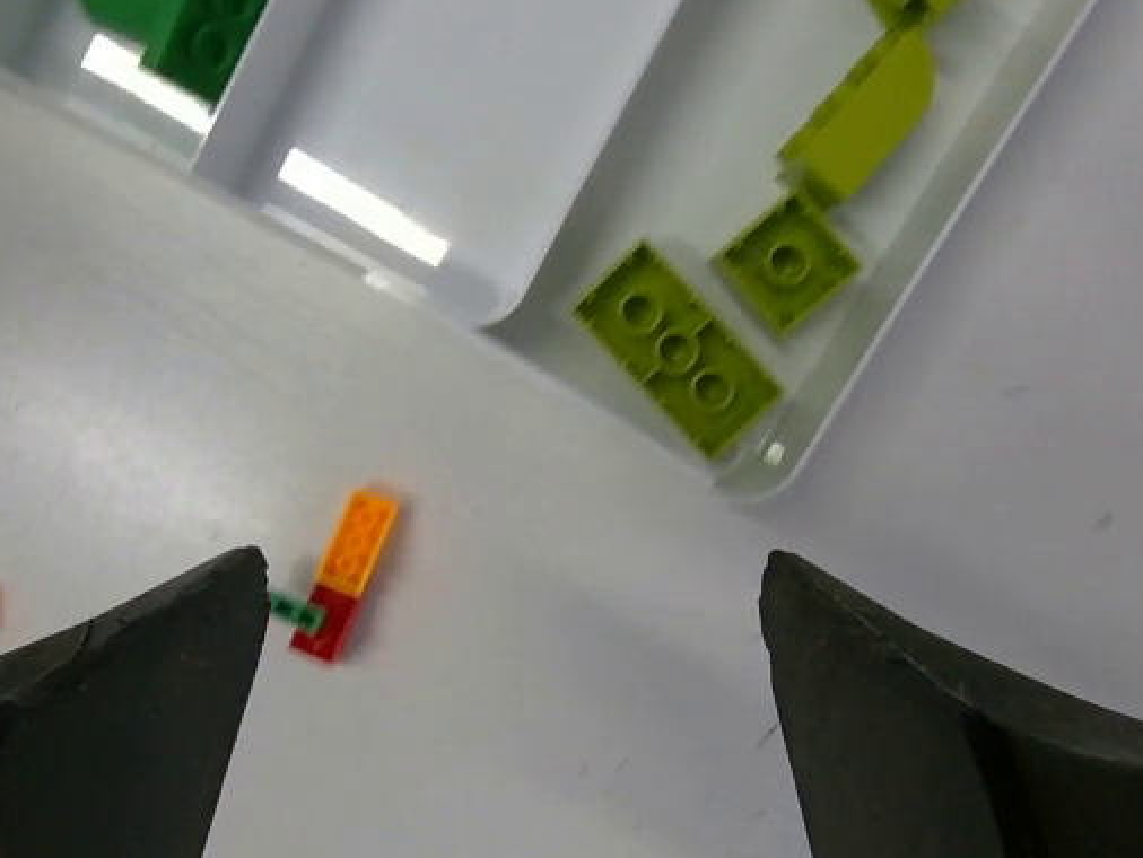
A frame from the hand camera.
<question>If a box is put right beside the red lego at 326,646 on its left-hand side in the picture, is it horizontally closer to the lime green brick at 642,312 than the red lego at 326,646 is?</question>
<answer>no</answer>
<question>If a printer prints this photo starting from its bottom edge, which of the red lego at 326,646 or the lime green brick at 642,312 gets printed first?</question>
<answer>the red lego</answer>
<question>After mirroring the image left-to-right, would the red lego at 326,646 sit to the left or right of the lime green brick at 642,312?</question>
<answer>right</answer>
